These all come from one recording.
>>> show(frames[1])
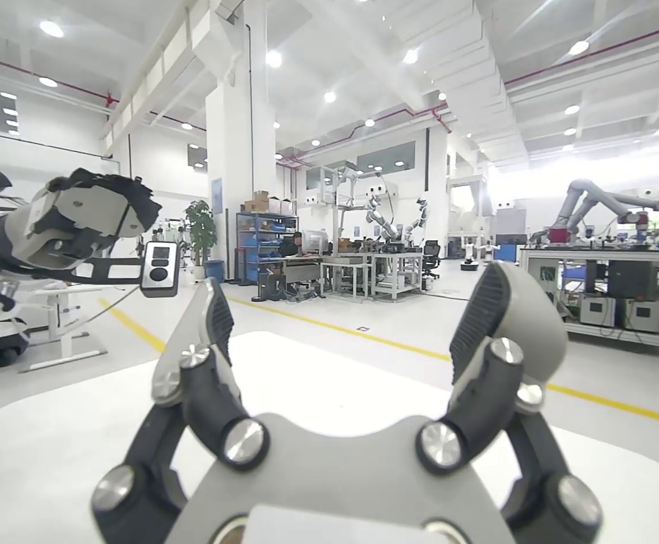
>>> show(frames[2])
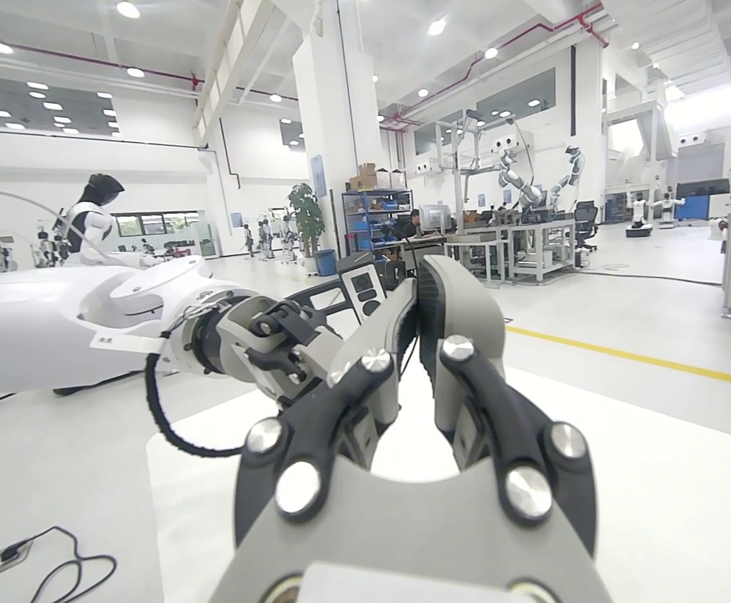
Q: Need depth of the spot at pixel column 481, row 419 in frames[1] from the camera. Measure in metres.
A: 0.06
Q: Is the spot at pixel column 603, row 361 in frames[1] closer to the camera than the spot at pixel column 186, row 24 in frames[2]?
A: yes
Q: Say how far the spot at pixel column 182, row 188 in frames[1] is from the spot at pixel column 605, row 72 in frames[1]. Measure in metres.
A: 9.69
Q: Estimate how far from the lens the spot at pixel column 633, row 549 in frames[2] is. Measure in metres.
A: 0.28
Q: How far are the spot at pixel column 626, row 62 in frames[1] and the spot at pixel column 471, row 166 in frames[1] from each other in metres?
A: 3.09
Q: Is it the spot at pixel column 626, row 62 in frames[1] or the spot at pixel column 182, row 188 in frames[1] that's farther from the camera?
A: spot at pixel column 182, row 188 in frames[1]
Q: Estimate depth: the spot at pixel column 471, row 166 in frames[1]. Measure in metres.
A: 6.73
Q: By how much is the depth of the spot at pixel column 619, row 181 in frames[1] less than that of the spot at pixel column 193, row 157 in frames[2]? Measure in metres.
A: 2.33
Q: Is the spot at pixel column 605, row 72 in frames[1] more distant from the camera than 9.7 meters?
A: no
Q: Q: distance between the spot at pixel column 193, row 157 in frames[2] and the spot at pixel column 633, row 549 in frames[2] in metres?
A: 9.05
